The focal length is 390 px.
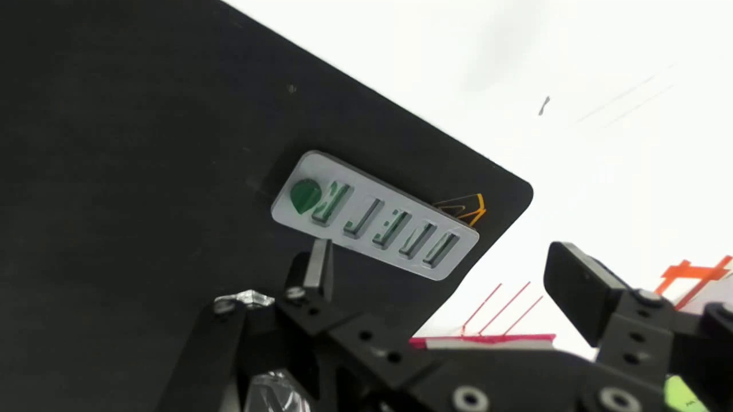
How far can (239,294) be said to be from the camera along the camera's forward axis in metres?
0.268

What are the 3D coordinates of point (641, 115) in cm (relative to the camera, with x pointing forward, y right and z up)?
(27.6, 19.8, 6.3)

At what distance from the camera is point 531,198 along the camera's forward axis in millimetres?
293

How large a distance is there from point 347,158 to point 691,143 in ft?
0.914

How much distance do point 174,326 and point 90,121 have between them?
0.152 metres

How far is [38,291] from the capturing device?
228 millimetres

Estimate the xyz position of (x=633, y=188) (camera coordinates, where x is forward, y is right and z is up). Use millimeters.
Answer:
(321, 223, 14)

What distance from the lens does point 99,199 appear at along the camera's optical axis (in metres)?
0.206

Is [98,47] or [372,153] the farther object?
[372,153]

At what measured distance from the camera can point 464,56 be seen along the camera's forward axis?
21.5 centimetres

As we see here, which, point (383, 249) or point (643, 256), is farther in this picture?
point (643, 256)

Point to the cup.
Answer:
(275, 392)

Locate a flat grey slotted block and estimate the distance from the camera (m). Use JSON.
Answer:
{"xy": [375, 217], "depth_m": 0.252}

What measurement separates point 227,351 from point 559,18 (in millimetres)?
234

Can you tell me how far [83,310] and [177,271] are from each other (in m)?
0.063

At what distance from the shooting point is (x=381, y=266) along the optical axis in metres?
0.291

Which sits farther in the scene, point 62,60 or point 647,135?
point 647,135

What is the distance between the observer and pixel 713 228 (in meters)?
0.391

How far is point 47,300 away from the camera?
0.234 metres
